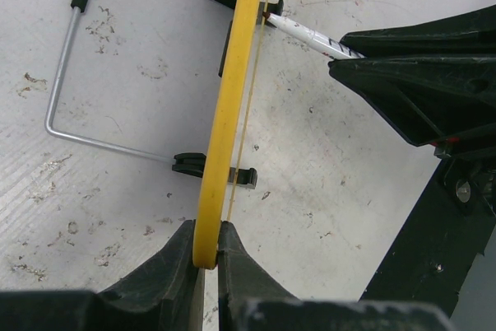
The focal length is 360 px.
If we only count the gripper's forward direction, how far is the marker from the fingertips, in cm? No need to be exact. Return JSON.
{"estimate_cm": 12}
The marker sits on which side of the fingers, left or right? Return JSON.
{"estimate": "right"}
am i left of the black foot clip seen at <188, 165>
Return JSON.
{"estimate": false}
